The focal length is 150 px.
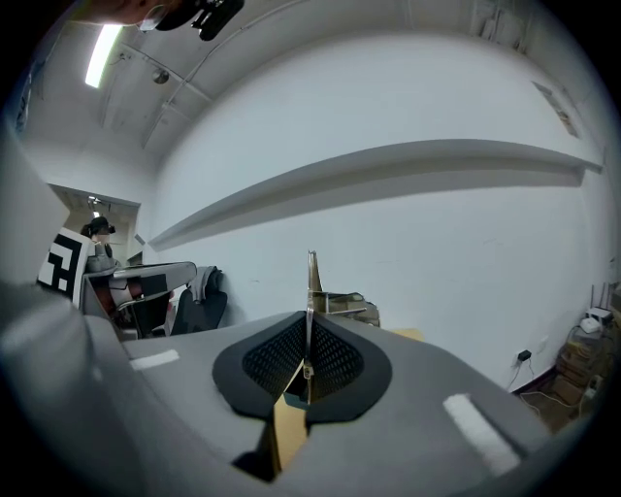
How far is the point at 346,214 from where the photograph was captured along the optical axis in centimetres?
69.3

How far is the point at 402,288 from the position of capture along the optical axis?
1.867 feet

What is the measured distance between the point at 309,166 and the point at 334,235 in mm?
342

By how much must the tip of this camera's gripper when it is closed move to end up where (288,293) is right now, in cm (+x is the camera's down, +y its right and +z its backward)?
(21.0, -11.4, -66.6)

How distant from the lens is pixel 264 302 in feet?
2.72

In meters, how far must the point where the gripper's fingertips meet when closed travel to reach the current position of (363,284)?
0.60

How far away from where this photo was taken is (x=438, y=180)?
1.761ft

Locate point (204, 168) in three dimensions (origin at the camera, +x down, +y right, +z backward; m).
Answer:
(-0.632, -0.875, -0.966)

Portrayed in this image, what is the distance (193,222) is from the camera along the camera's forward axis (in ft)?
3.71

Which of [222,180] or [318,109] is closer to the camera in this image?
[318,109]

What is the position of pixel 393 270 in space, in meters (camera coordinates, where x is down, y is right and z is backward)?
(0.110, 0.364, -0.592)

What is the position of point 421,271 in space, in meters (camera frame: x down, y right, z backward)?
(0.113, 0.482, -0.545)

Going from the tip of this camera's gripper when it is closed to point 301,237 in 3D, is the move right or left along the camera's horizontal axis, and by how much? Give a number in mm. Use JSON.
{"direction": "left", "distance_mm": 44}

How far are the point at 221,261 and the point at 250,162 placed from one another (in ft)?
2.41

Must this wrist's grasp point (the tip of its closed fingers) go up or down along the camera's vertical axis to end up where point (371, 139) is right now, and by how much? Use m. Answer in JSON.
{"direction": "up", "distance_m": 0.490}

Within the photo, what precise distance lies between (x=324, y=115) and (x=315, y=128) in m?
0.10

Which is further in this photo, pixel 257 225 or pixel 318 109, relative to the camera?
pixel 257 225

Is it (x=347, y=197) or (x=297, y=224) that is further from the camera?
(x=297, y=224)

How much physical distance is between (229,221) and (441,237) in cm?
129.0

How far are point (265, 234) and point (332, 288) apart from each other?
503 millimetres

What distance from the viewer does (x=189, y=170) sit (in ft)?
3.62

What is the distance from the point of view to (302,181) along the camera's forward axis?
73.3 centimetres

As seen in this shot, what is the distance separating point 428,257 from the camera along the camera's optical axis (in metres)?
0.54

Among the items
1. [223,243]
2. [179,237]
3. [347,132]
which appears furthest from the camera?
[179,237]

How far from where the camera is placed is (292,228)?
799 mm

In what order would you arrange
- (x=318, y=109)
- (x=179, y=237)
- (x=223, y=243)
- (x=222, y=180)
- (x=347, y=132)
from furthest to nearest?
(x=179, y=237), (x=223, y=243), (x=222, y=180), (x=318, y=109), (x=347, y=132)

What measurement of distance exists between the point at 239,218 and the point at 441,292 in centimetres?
124.1
